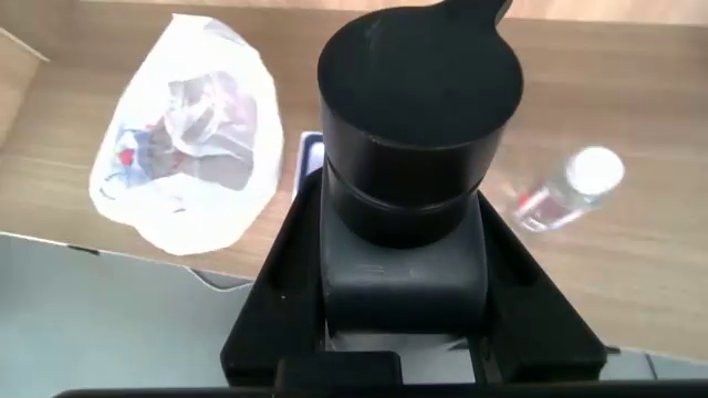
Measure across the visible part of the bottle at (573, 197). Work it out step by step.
True span ≈ 4.5 cm
Edges: (554, 173), (585, 213)
Span in pixels = √((585 - 554)² + (213 - 173)²) = 51 px
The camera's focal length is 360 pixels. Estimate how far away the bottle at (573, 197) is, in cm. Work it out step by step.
Distance = focal length × true span / span in pixels = 360 × 4.5 / 51 = 31.8 cm
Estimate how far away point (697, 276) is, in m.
0.448
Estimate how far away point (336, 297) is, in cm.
8.3
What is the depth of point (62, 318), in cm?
125.5
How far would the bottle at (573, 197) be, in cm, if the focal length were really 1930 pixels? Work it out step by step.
Distance = focal length × true span / span in pixels = 1930 × 4.5 / 51 = 170.3 cm
